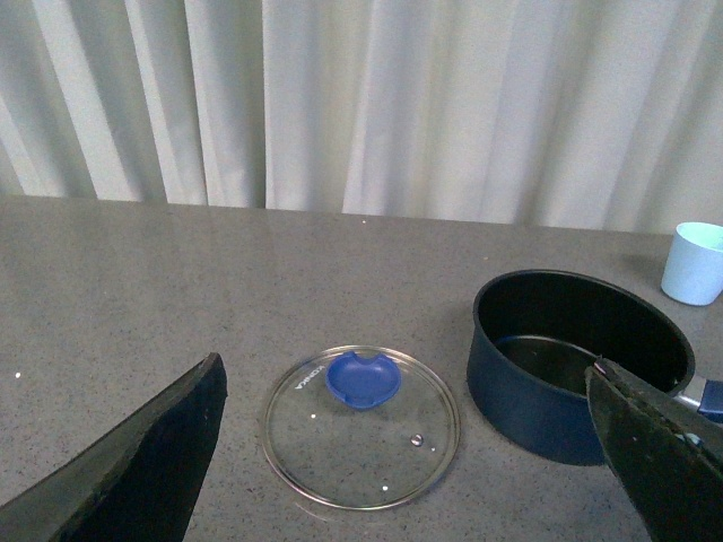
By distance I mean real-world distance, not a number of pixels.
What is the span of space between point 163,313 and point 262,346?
0.136 m

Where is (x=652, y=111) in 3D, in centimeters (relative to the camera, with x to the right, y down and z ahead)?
(41.3, -23.6, 63.2)

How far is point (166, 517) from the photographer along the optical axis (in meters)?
0.077

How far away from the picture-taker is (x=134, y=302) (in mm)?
535

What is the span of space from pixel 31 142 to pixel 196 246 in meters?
0.355

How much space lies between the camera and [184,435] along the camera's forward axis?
81 millimetres

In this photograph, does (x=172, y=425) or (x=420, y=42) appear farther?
(x=420, y=42)

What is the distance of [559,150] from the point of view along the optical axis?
674 millimetres

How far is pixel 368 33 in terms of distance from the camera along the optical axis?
59.2cm

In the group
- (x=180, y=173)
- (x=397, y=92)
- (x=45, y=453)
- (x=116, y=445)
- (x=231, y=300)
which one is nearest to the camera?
(x=116, y=445)

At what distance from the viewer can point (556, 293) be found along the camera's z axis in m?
0.451

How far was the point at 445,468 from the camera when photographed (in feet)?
1.146

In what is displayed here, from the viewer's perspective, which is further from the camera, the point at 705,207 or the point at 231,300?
the point at 705,207

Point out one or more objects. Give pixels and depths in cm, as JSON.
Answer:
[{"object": "lid", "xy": [358, 424], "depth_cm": 38.3}, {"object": "pot", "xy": [576, 360], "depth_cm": 45.5}]

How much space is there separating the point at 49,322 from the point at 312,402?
1.070 feet

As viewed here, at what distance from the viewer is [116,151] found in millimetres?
716

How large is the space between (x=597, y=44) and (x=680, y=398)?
47.6 cm

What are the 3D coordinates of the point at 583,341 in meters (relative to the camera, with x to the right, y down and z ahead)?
(0.229, 0.066, 0.461)
